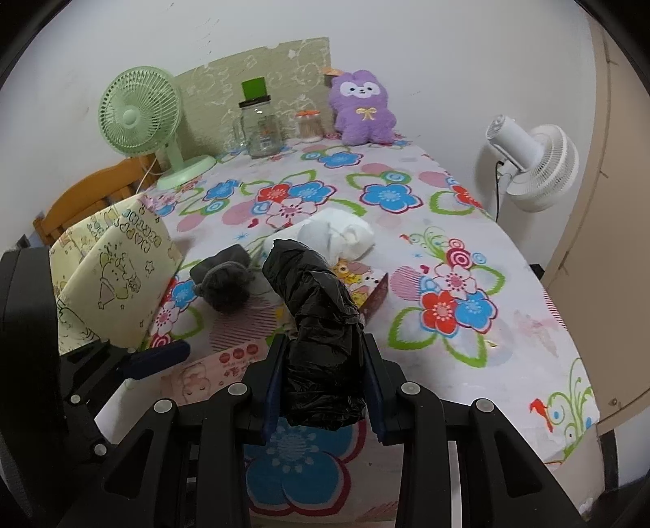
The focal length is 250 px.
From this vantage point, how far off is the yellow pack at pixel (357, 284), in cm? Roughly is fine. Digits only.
17
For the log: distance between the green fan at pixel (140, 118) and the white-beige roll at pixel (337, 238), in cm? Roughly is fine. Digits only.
49
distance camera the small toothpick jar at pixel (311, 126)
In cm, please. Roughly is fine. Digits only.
51
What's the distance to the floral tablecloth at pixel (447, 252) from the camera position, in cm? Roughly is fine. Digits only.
22
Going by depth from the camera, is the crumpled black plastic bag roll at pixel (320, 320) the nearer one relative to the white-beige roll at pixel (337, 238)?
Yep
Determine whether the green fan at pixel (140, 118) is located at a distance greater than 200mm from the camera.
Yep
